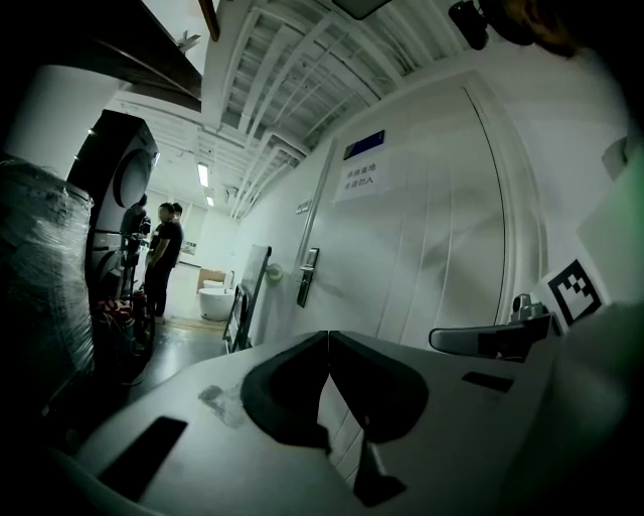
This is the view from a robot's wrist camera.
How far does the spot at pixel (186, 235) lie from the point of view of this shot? 4.400 meters
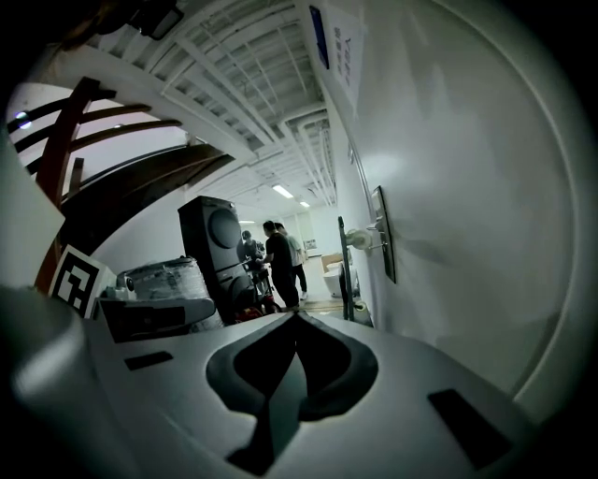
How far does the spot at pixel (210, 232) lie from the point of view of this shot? 1.345 meters
